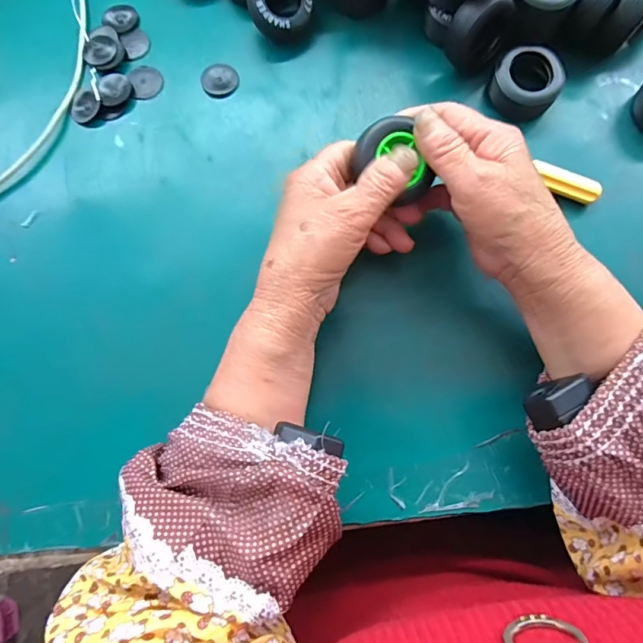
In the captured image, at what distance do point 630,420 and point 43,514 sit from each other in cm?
34.1

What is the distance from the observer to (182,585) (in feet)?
0.618

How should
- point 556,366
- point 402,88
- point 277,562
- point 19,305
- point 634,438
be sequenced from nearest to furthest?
1. point 277,562
2. point 634,438
3. point 556,366
4. point 19,305
5. point 402,88

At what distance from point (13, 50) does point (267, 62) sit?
0.203m

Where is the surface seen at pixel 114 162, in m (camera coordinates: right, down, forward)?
(-0.154, -0.118, 0.321)

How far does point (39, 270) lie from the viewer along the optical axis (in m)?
0.310

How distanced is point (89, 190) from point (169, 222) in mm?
65

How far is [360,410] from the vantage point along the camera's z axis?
287mm

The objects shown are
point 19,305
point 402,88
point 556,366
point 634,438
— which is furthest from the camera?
point 402,88

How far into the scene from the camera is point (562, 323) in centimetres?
24.0

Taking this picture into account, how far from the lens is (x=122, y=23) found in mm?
345

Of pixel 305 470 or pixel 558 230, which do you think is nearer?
pixel 305 470

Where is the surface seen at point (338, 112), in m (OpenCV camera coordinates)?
(0.013, -0.158, 0.326)

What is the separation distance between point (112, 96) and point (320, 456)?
12.29 inches

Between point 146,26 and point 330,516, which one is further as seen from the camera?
point 146,26

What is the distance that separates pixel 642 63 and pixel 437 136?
0.765ft

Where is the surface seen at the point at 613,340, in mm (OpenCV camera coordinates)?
(153, 10, 227)

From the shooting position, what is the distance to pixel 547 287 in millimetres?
234

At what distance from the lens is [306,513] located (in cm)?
19.3

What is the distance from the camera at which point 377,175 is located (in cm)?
23.2

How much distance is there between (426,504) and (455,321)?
12.2 centimetres

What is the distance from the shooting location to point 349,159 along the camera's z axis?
0.258m

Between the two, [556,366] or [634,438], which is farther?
[556,366]
